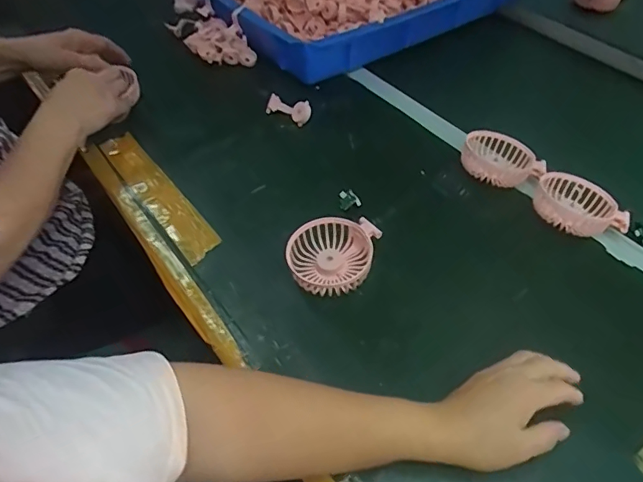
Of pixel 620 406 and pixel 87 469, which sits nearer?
pixel 87 469

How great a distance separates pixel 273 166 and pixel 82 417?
16.89 inches

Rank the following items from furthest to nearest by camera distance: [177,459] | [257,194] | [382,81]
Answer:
[382,81]
[257,194]
[177,459]

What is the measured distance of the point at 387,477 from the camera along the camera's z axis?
0.406 meters

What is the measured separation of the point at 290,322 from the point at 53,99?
1.386 feet

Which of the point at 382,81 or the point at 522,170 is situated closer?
the point at 522,170

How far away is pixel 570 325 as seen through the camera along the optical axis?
0.478m

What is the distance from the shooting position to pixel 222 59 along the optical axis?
2.676 feet

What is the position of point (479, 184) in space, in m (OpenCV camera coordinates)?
(0.194, -0.069, 0.594)

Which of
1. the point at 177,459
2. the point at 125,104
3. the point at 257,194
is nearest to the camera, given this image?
the point at 177,459

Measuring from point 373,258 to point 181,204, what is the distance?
0.243m

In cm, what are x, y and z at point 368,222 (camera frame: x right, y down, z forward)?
(5.2, -2.0, 53.8)

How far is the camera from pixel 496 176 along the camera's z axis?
596 millimetres

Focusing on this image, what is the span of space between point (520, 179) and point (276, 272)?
0.317 m

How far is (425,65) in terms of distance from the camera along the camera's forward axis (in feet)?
2.801

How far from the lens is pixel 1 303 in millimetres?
636

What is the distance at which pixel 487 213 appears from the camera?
56.9 cm

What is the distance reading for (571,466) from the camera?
39.7 cm

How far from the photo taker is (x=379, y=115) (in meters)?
0.842

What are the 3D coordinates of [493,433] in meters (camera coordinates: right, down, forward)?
(0.134, 0.150, 0.377)

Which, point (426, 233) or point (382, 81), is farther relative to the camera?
point (382, 81)

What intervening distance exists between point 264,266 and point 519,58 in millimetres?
654

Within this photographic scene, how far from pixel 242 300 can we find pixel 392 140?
0.462m
